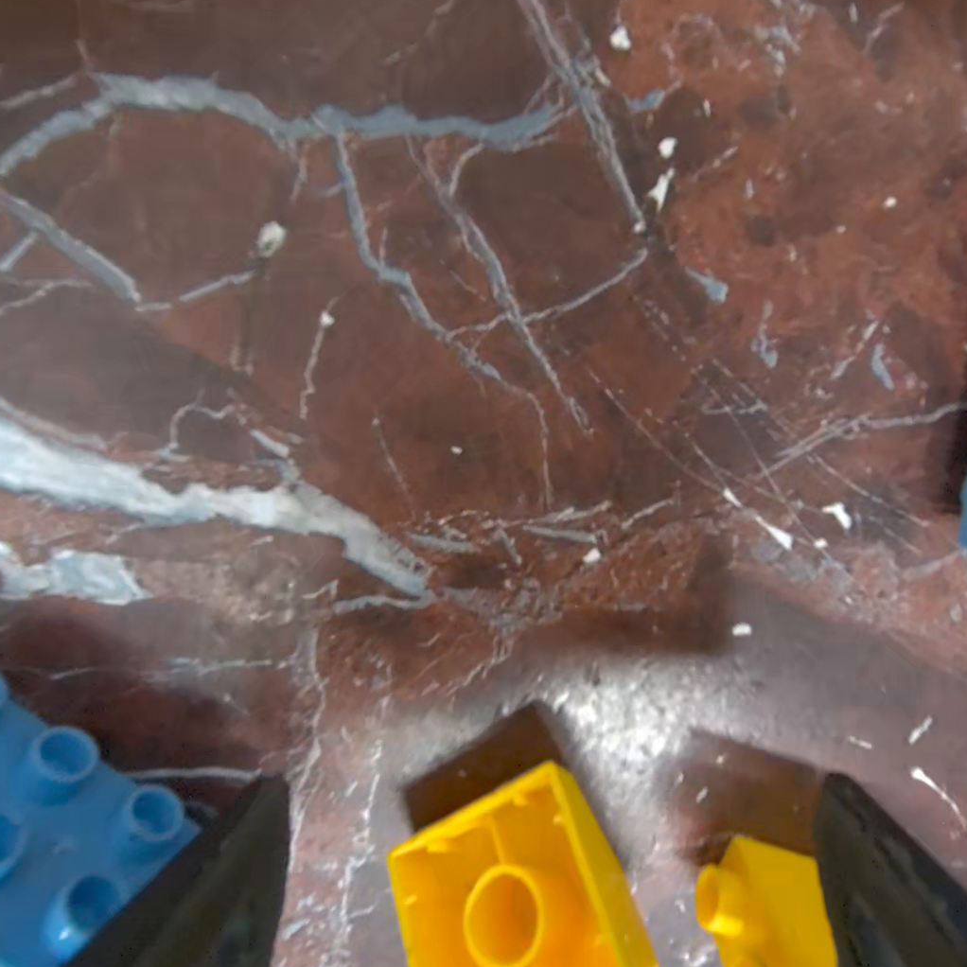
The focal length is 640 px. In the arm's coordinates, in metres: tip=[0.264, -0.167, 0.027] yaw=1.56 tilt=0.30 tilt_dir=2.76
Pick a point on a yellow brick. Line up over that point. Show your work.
Yellow brick: at (520, 891)
Going straight down, the gripper lands at: (535, 766)
Offset right in the picture ≈ -0.003 m
Offset up in the picture ≈ -0.016 m
Picture right, in the arm's axes = (cos(yaw), sin(yaw)) = (cos(1.56), sin(1.56)) = (0.011, 1.000)
Picture up, in the arm's axes = (-sin(yaw), cos(yaw)) = (-1.000, 0.011)
Move = offset right × picture right + offset up × picture up = -0.003 × (0.011, 1.000) + (-0.016) × (-1.000, 0.011) = (0.016, -0.003) m
Target = tip + move = (0.264, -0.167) + (0.016, -0.003) = (0.280, -0.170) m
Length of the move = √(0.016² + (-0.003)²) = 0.016 m
Lined up before the move (within 0.02 m)? 0.016 < 0.02, so yes
